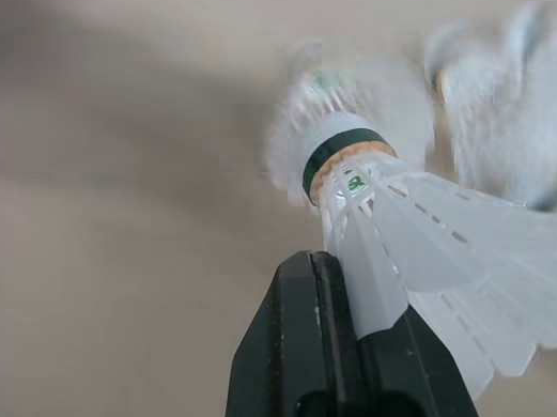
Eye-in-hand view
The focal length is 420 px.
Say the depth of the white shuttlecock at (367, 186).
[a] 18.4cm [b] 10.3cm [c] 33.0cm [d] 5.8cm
b
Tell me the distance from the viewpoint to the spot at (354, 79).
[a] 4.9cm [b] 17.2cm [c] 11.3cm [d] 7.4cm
b
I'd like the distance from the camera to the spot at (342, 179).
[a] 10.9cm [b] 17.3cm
a
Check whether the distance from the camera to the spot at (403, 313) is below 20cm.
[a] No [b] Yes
b
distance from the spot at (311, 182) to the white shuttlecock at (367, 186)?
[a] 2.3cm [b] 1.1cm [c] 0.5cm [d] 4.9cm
a
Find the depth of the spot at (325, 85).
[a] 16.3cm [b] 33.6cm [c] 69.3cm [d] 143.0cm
a
